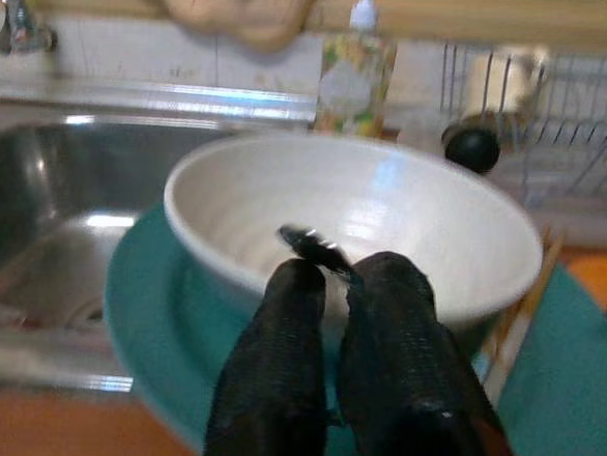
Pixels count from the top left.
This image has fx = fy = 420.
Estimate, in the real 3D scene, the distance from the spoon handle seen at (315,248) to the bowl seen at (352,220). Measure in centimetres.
15.3
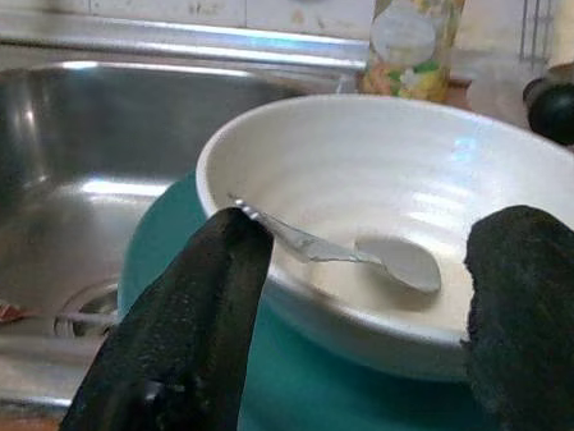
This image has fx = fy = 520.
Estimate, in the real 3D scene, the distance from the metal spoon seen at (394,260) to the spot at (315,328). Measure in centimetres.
8.5
